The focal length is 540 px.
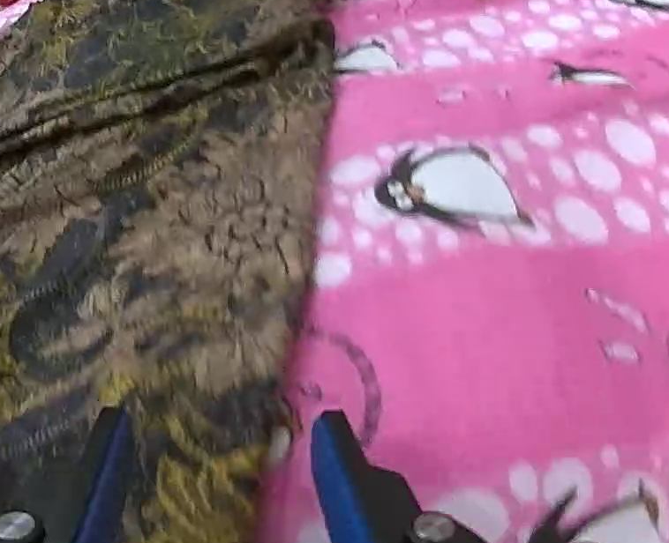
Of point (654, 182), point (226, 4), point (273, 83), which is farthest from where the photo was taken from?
point (226, 4)

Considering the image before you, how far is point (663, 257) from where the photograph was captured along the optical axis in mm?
160

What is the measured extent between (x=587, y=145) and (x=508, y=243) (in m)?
0.07

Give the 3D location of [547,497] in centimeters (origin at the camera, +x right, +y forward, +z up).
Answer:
(5.4, 11.7, -5.3)

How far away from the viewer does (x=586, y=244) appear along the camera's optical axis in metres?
0.17

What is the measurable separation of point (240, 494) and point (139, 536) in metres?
0.03

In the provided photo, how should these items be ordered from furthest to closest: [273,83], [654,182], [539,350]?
[273,83], [654,182], [539,350]

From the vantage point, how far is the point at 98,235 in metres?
0.22

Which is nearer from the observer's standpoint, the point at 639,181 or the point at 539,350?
the point at 539,350

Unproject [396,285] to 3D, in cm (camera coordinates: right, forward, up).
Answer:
(1.9, 16.8, -0.4)

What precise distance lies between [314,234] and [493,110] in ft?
0.34

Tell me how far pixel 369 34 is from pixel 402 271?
203 mm

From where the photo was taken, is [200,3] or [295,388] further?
[200,3]

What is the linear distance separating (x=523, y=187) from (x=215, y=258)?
11.7 cm

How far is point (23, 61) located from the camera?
404 millimetres

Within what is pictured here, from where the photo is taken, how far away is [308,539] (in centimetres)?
12.2

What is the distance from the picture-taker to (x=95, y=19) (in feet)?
1.31

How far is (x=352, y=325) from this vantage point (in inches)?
6.32

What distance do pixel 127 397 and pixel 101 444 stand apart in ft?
0.20

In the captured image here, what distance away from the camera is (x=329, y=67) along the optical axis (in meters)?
0.28

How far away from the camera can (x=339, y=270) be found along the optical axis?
17.6 centimetres

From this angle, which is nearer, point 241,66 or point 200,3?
point 241,66

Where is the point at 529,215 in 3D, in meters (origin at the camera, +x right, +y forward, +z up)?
(0.070, 0.182, 0.019)
